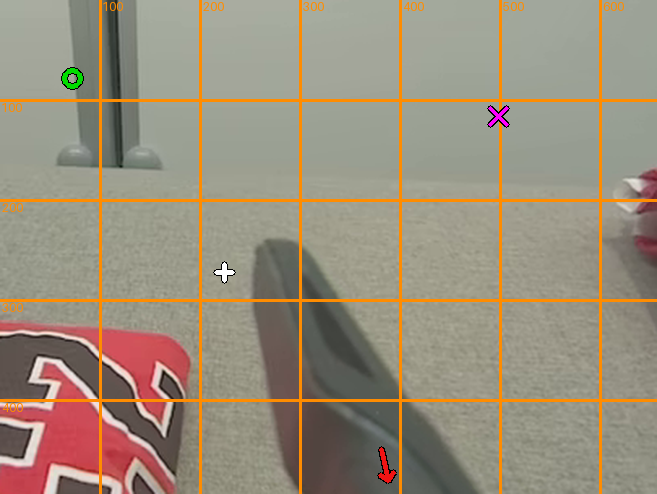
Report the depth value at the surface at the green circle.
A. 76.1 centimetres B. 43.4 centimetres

A

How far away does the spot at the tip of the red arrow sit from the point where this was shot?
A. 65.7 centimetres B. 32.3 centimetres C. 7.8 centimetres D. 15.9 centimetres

C

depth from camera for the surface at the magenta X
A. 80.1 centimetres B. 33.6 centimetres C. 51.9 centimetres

A

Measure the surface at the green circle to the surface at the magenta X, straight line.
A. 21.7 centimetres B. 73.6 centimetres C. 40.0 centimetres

C

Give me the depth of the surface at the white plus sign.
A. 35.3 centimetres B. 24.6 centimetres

A

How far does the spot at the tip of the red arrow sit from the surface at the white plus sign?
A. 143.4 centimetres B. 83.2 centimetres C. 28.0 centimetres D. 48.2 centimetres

C

